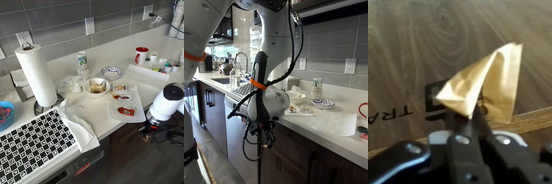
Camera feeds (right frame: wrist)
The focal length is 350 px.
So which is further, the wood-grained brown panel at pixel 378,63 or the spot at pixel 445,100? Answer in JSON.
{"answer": "wood-grained brown panel at pixel 378,63"}
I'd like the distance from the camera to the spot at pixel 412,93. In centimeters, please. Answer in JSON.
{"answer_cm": 35.0}
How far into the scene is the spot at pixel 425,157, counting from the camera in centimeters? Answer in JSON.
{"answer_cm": 11.9}
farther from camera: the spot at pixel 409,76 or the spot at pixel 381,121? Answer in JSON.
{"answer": "spot at pixel 409,76"}
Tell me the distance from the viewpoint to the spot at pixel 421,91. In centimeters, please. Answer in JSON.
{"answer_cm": 35.1}
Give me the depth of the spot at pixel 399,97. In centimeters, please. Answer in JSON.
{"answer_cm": 34.9}
